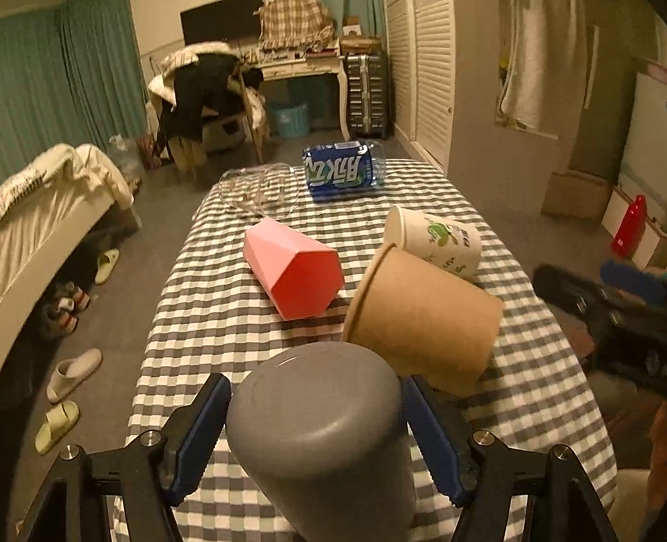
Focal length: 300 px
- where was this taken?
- it looks like a bedroom, with a bed on the left and a cluttered desk at the back.
- Which is at less depth: the spot at (475, 83) or the spot at (104, 269)? Reply in plain English.
- Looking at the spot at (475, 83) and the spot at (104, 269), what sits nearer the lens is the spot at (475, 83).
- Are the camera and the grey cup seen at (321, 445) less than 3.3cm apart? Yes or no?
- no
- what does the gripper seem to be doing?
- it seems to be picking up or moving a grey cup-like object held between its jaws.
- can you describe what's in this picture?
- a gripper has its jaws around a grey rounded object over a table with a checked cloth, where a brown paper tub, a patterned paper cup, a pink faceted cup, a blue can and something clear are lying, with a room behind.
- Which is nearest the camera out of the pink faceted cup seen at (292, 275) and the checked tablecloth seen at (209, 319)? Reply in plain English.
- In the comparison between the pink faceted cup seen at (292, 275) and the checked tablecloth seen at (209, 319), the closer to the camera is the pink faceted cup.
